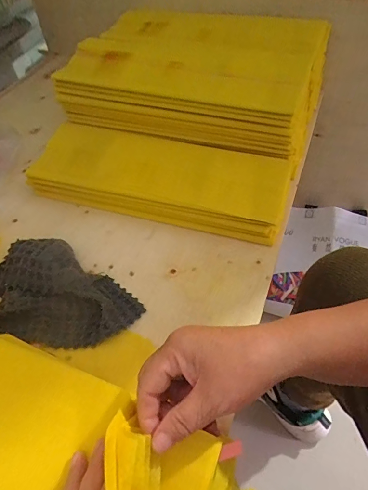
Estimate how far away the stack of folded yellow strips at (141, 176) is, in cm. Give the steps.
Endpoints: (39, 156), (284, 207)
Physical size ≈ 36.2 cm
Apparent size = √((284 - 39)² + (207 - 156)²) = 250 px
Focal length ≈ 350 px
Distance from the camera = focal length × physical size / apparent size = 350 × 36.2 / 250 = 50.7 cm
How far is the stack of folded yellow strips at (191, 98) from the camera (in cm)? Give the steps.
Endpoints: (77, 47), (319, 96)
Physical size ≈ 39.3 cm
Apparent size = √((319 - 77)² + (96 - 47)²) = 247 px
Distance from the camera = focal length × physical size / apparent size = 350 × 39.3 / 247 = 55.7 cm
